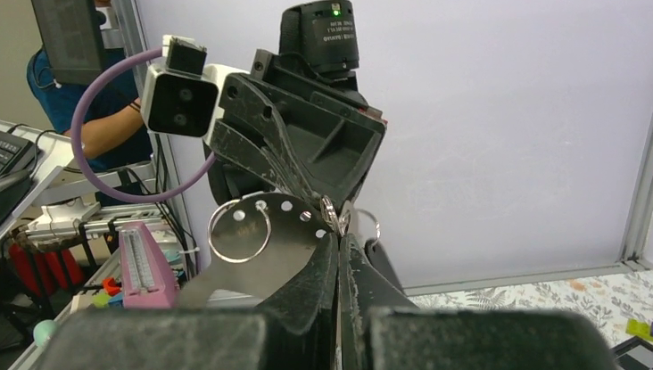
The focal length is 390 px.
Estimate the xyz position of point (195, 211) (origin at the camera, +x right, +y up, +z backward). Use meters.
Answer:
(-0.272, -0.056, -0.815)

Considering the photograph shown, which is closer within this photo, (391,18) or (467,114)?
(391,18)

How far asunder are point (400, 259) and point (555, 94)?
0.474 m

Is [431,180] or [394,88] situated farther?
[431,180]

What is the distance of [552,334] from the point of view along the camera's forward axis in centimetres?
3.2

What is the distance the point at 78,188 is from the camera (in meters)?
0.704

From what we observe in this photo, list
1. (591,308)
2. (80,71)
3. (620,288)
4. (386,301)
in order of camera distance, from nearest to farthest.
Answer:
(386,301) < (80,71) < (591,308) < (620,288)

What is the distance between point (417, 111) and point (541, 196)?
0.350 meters

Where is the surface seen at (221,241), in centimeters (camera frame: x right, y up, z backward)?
(-4.3, -2.3, -16.0)

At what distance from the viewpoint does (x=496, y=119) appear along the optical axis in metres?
0.774

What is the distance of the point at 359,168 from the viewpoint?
0.652ft

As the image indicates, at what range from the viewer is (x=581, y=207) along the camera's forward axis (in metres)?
0.846

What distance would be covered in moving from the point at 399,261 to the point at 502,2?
56.8cm

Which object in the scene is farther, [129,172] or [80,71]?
[129,172]

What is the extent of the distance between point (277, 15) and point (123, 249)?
52.7 cm

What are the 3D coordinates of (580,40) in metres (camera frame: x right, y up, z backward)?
(0.489, 0.278, -0.723)

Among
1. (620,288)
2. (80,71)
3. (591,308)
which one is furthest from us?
(620,288)

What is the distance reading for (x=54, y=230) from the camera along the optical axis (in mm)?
1247

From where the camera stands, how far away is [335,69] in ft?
0.987

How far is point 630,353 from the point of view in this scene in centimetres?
57.5

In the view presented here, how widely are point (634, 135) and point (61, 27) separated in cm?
110.0

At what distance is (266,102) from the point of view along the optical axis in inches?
8.88

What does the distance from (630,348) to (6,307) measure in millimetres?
2726
